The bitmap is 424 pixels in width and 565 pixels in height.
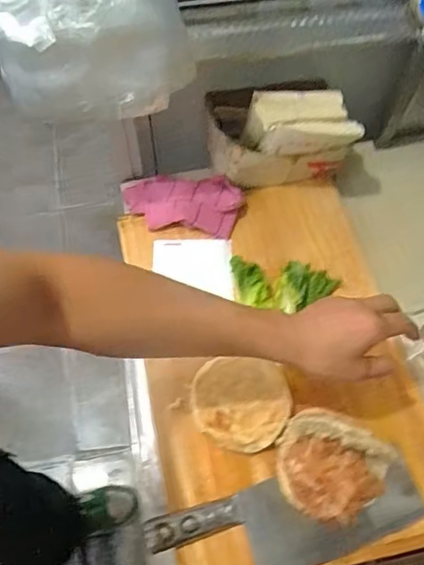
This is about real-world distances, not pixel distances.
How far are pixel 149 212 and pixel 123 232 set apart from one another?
50mm

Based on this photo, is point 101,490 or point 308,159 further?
point 101,490

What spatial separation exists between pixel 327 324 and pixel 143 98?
0.303 m

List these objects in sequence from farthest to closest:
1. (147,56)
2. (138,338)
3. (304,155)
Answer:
1. (304,155)
2. (147,56)
3. (138,338)

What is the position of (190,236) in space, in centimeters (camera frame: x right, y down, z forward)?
(-3.2, -6.8, 71.8)

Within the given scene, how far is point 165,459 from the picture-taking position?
611 mm

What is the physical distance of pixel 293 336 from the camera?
46.8cm

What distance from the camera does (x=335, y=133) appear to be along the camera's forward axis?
654mm

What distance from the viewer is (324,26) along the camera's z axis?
627 millimetres

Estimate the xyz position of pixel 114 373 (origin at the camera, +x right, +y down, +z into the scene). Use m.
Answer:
(-0.289, 0.267, 1.485)

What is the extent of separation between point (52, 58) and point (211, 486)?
1.636 feet

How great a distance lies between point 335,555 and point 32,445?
3.512 ft

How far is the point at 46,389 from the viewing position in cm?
147.0

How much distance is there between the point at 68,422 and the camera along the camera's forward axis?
1.444m

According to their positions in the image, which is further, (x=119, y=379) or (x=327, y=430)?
(x=119, y=379)

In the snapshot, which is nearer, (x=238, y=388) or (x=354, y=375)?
(x=354, y=375)

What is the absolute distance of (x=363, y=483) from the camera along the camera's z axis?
1.989ft

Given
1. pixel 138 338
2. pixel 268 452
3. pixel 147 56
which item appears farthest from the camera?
pixel 268 452

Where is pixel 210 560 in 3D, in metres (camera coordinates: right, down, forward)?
(-0.003, 0.294, 0.556)

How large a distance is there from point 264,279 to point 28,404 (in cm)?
104.4

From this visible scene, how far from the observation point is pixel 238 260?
2.271ft

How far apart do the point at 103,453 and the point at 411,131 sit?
1.079 m

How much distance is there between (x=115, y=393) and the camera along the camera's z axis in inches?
57.71
